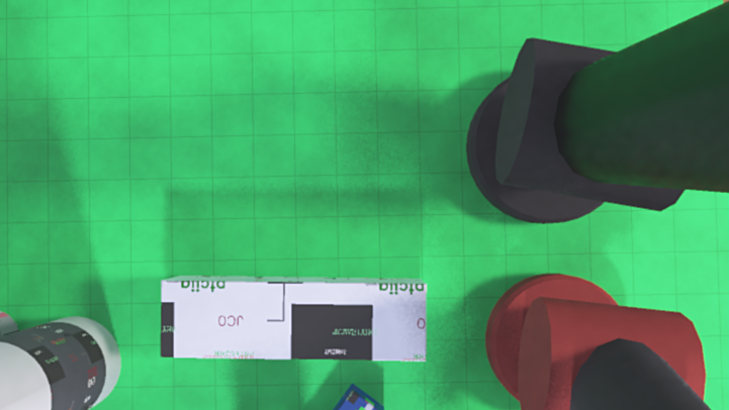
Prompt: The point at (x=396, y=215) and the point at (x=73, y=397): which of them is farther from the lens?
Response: point at (x=396, y=215)

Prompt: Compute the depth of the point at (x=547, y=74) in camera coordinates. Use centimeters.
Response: 48.8

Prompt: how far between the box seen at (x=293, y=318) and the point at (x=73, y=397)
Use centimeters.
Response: 18.5

